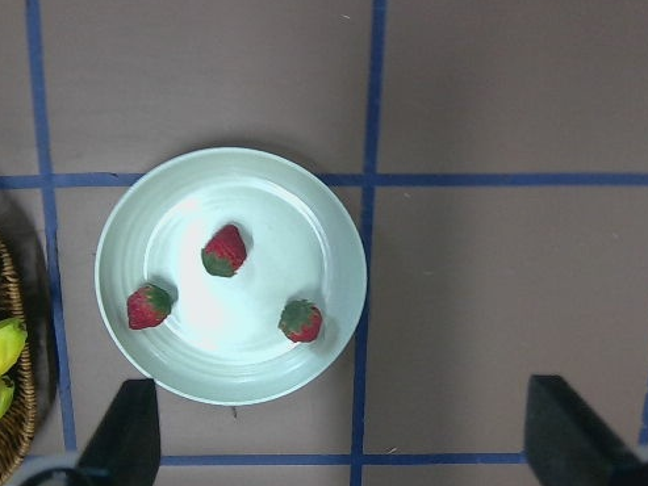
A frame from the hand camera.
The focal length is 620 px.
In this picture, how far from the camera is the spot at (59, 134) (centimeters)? approximately 43.7 cm
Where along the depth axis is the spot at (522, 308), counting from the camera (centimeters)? approximately 49.0 cm
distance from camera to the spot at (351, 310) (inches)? approximately 18.1 in
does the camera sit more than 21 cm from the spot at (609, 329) yes
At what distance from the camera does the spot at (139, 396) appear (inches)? approximately 5.1 in
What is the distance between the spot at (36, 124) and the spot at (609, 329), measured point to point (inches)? approximately 18.3 in
